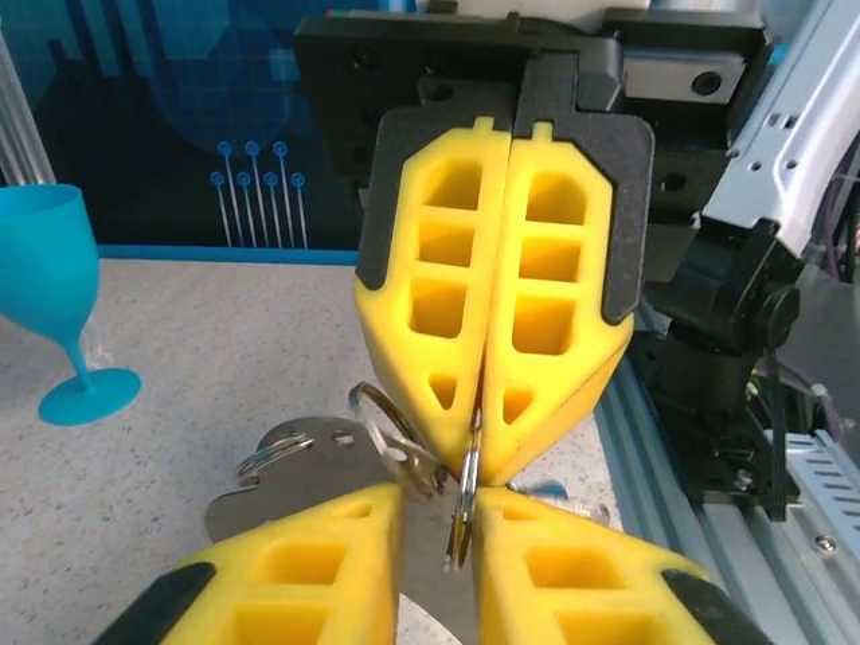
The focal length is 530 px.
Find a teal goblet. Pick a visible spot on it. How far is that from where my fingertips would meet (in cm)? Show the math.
Where the fingertips would meet: at (437, 514), depth ≈ 9.3 cm
Teal goblet: at (54, 269), depth ≈ 34.5 cm
Ahead = object depth − fingertip depth = 34.5 − 9.3 = 25.2 cm
Right of the fingertips ≈ -25.1 cm
Down from the fingertips ≈ -6.9 cm
Total distance = √(ahead² + right² + down²) = √(25.2² + (-25.1)² + (-6.9)²) = 36.2 cm
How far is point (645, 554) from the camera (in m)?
0.07
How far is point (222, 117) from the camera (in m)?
0.65
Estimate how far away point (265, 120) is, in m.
0.65
